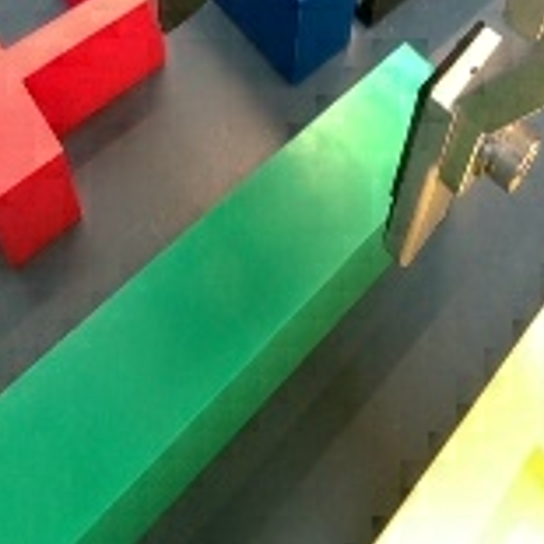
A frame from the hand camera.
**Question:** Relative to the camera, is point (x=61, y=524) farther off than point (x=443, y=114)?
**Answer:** yes

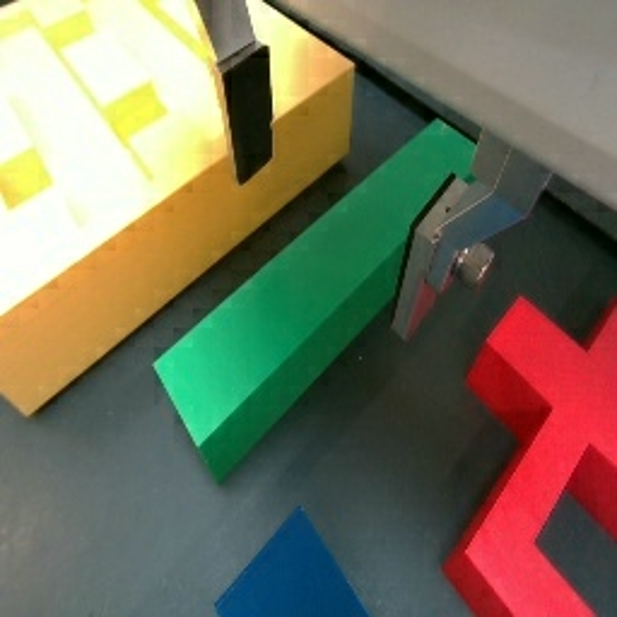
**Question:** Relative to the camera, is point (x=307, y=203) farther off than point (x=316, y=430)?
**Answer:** yes

